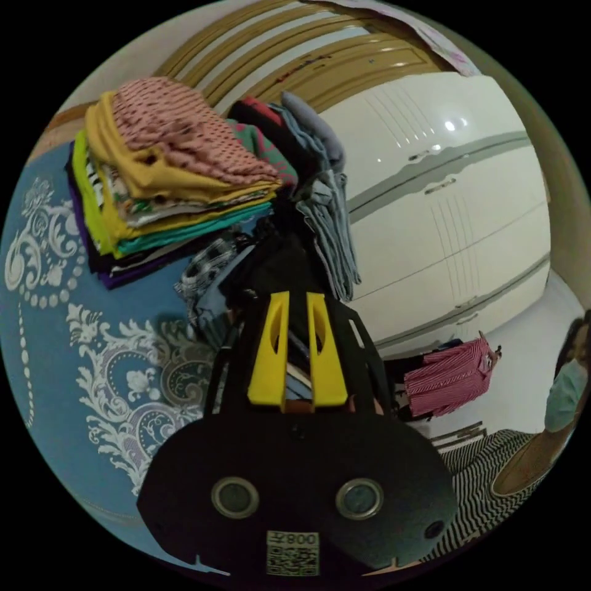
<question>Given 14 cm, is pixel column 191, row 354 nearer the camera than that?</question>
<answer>no</answer>
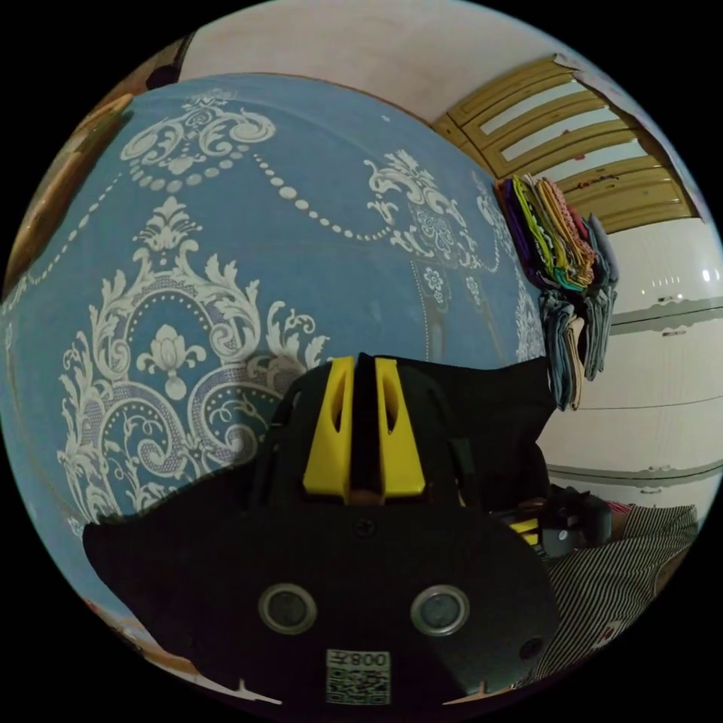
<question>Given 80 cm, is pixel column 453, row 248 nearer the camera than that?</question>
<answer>yes</answer>
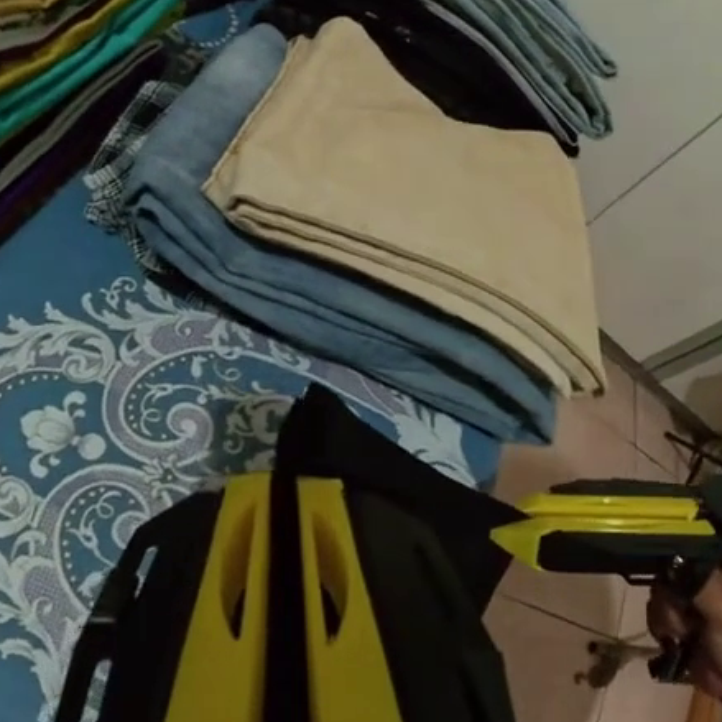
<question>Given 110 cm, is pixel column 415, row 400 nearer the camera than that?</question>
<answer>yes</answer>
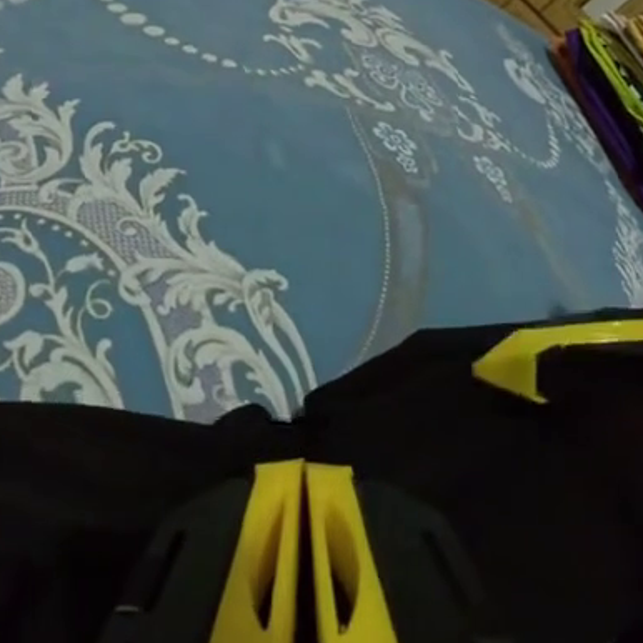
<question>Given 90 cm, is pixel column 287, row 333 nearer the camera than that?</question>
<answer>yes</answer>
